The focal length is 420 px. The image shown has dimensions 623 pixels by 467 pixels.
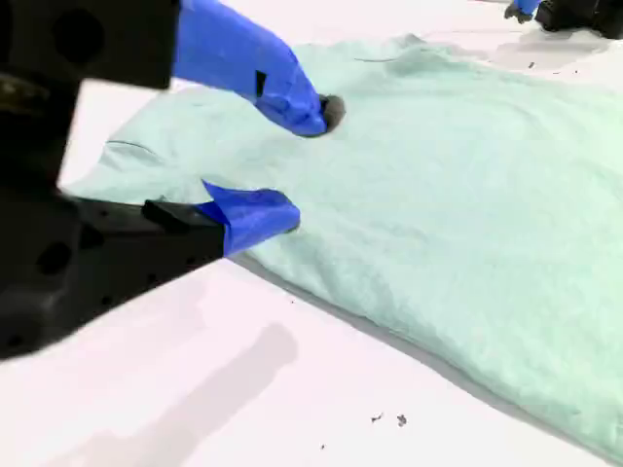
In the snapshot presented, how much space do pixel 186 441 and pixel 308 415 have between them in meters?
0.034

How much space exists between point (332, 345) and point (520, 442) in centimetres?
6.1

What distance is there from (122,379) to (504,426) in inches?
4.57

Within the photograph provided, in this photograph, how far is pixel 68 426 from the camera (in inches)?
4.88

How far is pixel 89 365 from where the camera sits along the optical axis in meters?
0.138

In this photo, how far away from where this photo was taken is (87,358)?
0.460ft

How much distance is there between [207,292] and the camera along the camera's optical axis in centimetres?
16.2

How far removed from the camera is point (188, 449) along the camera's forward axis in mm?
118

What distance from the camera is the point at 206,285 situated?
165mm

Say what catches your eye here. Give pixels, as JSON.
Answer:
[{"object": "tshirt", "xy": [458, 195]}]

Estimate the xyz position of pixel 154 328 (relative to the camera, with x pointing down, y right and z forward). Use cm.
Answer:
(4.0, -6.3, 14.9)

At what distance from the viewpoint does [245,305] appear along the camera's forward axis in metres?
0.156

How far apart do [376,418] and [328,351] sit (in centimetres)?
2.7

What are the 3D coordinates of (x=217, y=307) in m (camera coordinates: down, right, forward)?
(0.034, -0.043, 0.155)

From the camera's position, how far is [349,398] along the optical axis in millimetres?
129
